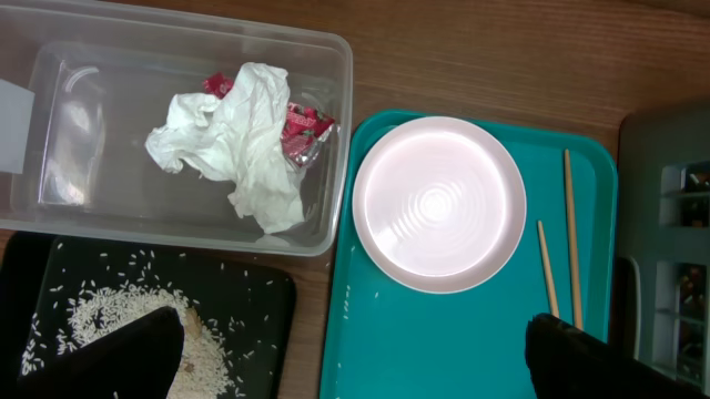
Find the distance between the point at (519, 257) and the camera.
About 40.2 cm
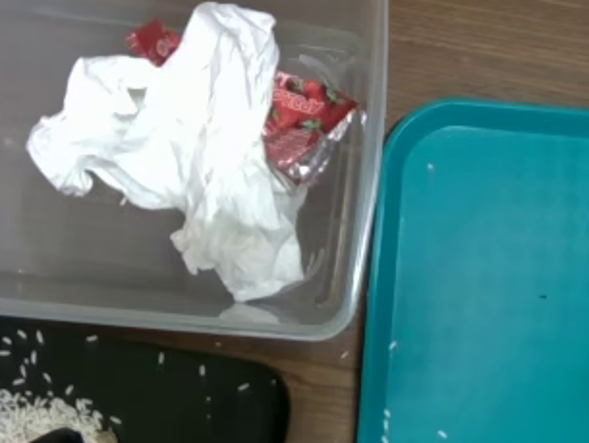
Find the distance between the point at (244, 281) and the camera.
About 36.9 cm
